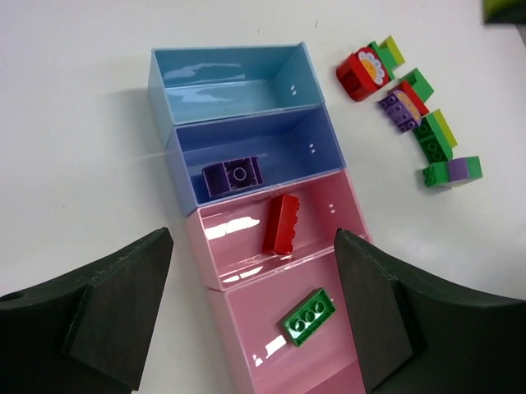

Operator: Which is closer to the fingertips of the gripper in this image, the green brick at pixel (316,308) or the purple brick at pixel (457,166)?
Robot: the green brick
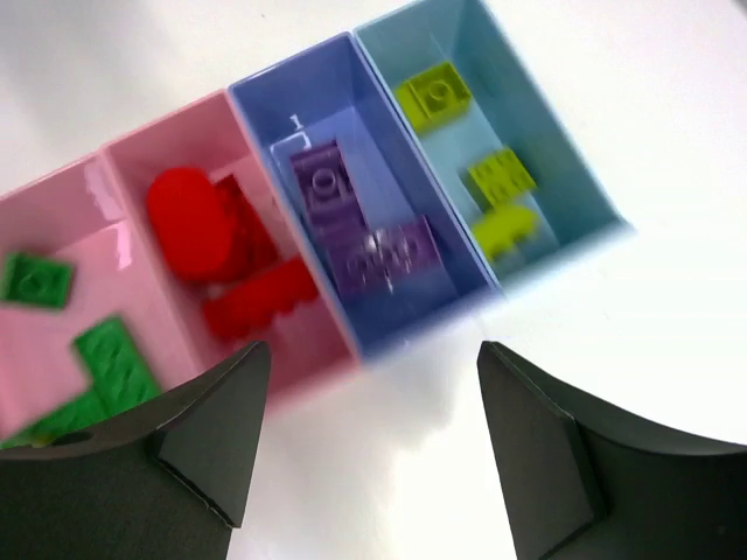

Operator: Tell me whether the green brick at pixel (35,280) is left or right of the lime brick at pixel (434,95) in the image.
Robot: left
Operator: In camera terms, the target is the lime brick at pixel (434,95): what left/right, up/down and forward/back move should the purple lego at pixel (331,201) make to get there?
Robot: 2.5 inches right, then 3.0 inches up, then 1.5 inches forward
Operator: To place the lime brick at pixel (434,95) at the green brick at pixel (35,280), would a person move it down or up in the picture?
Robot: down
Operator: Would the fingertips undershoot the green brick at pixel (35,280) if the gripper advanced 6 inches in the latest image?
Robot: no
